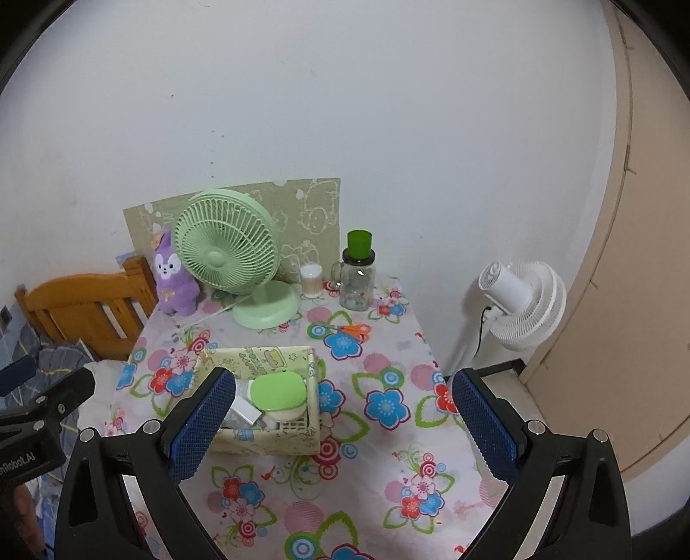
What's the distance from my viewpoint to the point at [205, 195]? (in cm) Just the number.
37.0

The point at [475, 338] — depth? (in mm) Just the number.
774

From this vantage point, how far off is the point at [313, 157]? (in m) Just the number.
0.539

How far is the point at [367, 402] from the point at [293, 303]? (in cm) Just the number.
30.6

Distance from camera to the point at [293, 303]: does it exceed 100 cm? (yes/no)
No.

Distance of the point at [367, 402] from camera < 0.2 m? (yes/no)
No.

